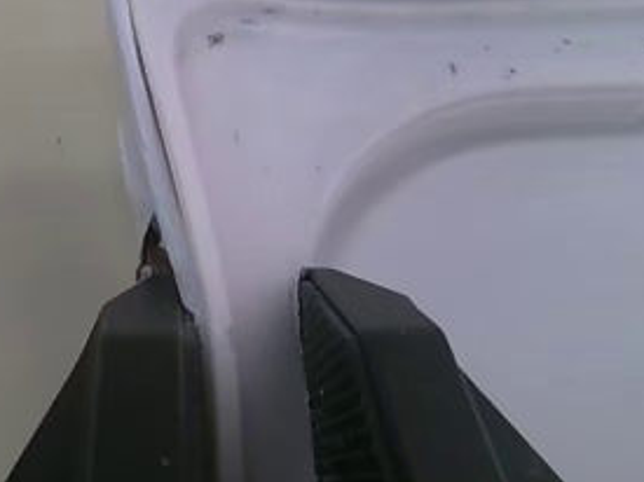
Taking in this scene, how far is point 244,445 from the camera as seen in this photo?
0.092m

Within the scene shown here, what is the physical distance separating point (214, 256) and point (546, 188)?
48 mm

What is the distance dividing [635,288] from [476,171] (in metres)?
0.024

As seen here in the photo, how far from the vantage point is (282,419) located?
9.3cm

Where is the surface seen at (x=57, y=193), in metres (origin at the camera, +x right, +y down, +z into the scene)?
(-0.032, -0.006, 0.109)

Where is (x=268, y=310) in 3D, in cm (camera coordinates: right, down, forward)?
(-0.6, 0.7, 9.9)

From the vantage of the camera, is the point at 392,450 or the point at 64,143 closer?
the point at 392,450

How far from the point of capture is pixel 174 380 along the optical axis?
0.226ft

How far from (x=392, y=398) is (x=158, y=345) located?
1.8cm

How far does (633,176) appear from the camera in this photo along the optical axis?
0.412ft

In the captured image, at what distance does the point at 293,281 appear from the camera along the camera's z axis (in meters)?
0.102

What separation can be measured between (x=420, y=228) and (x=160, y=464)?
0.195ft

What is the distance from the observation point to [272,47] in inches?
4.36

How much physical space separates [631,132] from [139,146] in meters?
0.066

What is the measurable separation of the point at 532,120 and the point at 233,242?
1.78 inches

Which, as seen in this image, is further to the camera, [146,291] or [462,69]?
[462,69]

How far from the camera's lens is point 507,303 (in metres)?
0.117

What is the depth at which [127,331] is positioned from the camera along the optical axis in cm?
7.3

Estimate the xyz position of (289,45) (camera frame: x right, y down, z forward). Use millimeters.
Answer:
(-4, -23, 112)

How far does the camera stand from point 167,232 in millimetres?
93
